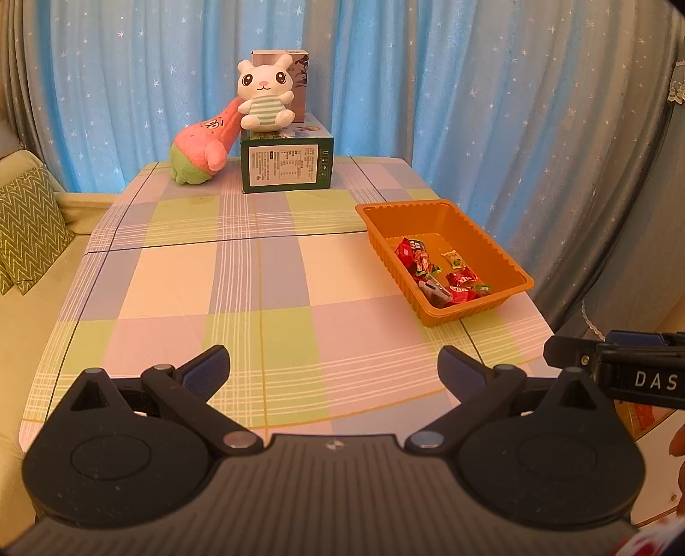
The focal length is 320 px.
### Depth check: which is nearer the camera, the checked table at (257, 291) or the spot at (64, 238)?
checked table at (257, 291)

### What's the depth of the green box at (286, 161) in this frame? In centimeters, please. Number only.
66.0

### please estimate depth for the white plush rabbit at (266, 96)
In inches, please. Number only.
23.5

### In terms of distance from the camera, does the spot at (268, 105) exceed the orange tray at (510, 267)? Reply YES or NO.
YES

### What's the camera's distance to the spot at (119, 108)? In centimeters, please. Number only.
88.7

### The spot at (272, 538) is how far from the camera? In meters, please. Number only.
0.035

